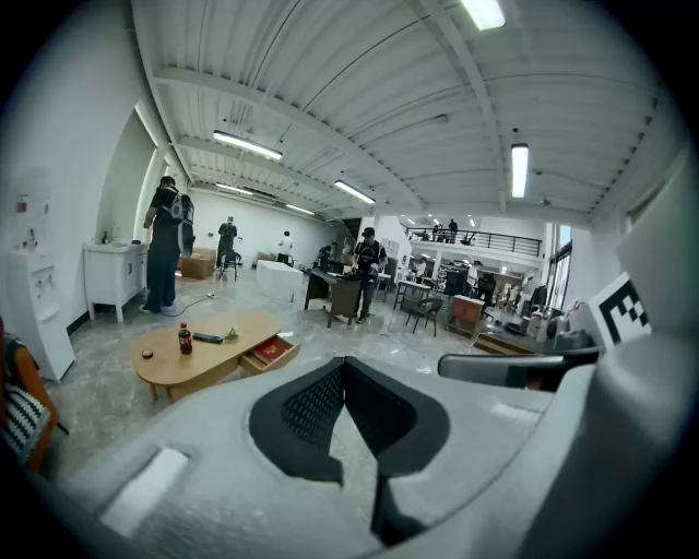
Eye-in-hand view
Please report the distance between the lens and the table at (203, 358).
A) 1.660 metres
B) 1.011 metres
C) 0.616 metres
C)

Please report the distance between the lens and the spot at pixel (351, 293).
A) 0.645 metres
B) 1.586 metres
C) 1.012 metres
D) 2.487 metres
D)

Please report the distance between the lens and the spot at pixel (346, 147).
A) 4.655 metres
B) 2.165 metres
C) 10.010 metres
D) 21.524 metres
B)

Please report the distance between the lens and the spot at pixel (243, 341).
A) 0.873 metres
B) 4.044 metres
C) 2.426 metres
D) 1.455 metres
A)

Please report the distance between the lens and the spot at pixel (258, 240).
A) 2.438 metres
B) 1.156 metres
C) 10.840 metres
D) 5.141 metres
D)

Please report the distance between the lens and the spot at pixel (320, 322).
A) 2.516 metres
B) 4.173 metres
A)

